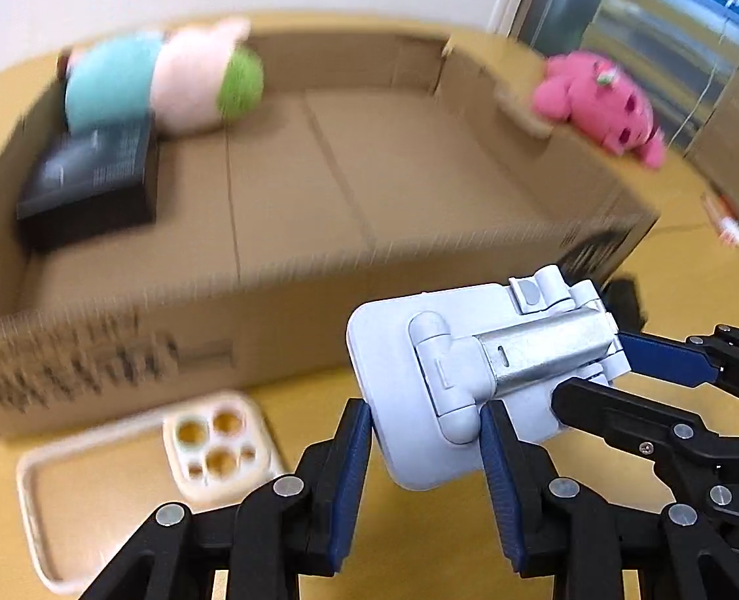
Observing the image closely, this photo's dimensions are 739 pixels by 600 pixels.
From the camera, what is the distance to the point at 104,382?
0.15m

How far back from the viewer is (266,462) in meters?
0.17

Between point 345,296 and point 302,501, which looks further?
point 345,296

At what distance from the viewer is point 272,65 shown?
0.38m

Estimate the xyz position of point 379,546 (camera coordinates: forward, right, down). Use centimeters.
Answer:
(16.3, 0.1, 11.5)

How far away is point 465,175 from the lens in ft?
1.16

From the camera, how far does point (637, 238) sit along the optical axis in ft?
0.76

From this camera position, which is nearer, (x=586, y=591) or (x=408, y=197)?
(x=586, y=591)

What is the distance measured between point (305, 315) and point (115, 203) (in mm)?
170

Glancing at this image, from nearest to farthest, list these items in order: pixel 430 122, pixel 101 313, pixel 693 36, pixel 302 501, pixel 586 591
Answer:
1. pixel 586 591
2. pixel 302 501
3. pixel 101 313
4. pixel 430 122
5. pixel 693 36

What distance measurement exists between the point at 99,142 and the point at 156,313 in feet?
0.68

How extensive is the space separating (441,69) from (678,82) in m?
0.61

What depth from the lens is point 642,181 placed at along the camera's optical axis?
18.37 inches

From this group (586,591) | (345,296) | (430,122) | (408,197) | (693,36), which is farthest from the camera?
(693,36)

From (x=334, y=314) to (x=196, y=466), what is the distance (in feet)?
0.33

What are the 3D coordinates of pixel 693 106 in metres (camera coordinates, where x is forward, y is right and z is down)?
(0.568, 0.664, -0.421)

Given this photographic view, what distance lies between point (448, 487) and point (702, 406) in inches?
9.21

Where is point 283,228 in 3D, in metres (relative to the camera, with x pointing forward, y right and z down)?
(0.273, -0.061, -0.050)

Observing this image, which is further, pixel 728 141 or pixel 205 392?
pixel 728 141

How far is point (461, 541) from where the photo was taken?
16.8cm

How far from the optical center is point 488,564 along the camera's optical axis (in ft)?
0.53

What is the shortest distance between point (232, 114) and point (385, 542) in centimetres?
34.4

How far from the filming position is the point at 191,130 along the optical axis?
32.1 centimetres
